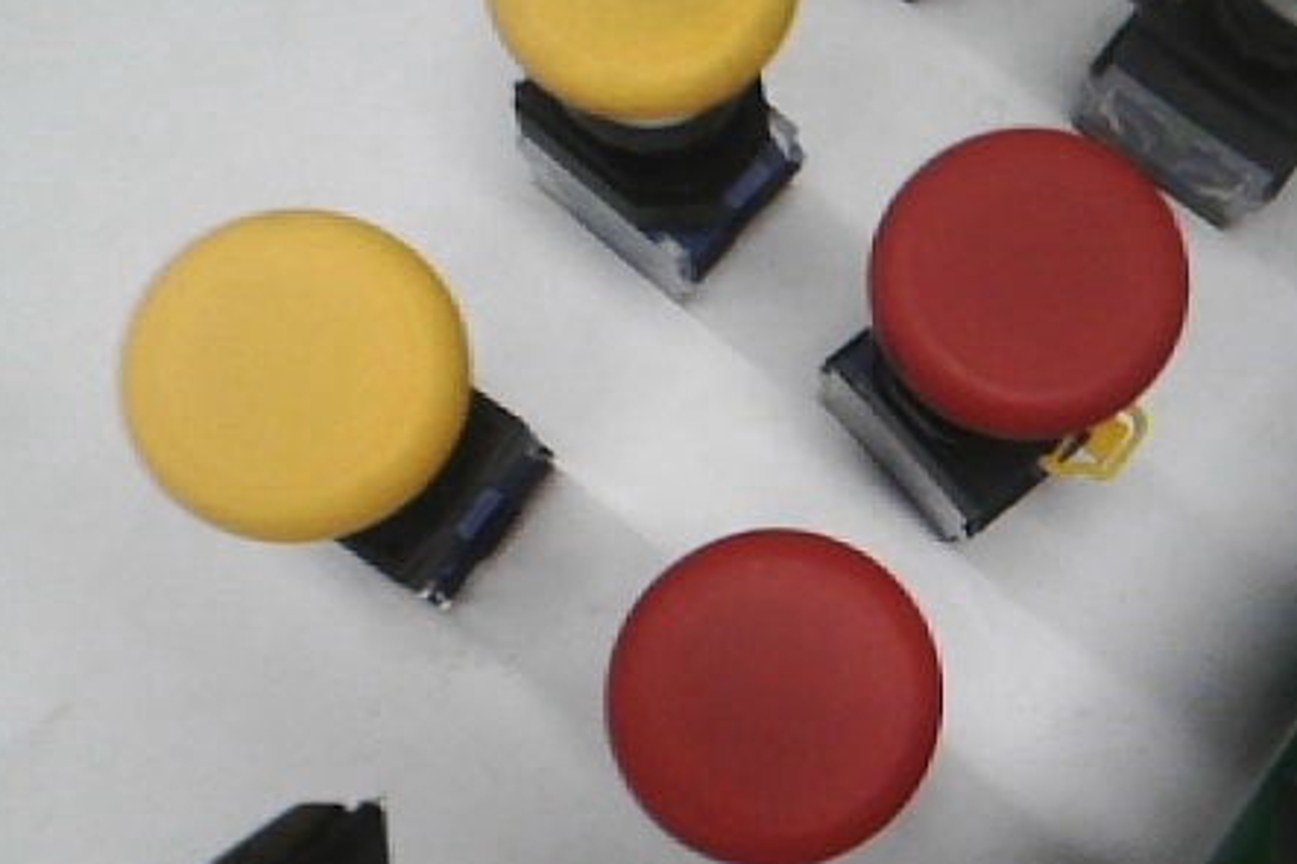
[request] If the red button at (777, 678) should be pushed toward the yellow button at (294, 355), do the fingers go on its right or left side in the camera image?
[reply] right
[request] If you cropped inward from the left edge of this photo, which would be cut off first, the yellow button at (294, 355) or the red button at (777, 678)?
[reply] the yellow button
